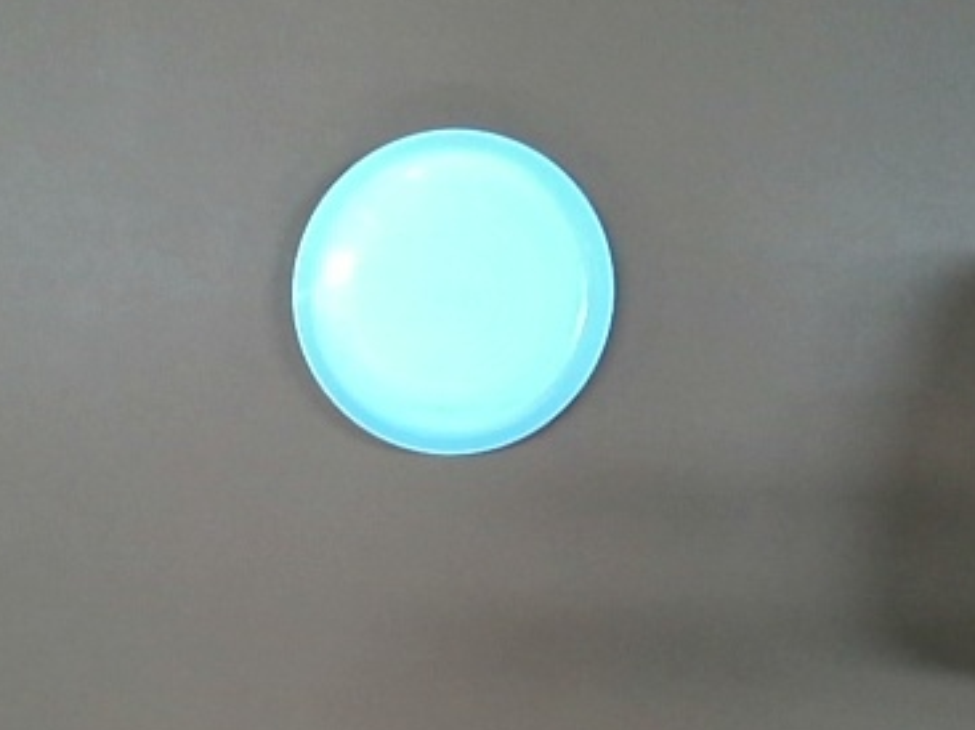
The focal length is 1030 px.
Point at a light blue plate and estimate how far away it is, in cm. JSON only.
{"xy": [455, 258], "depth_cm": 60.4}
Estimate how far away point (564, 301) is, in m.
0.604
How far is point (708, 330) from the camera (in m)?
0.612
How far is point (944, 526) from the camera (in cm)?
62.4
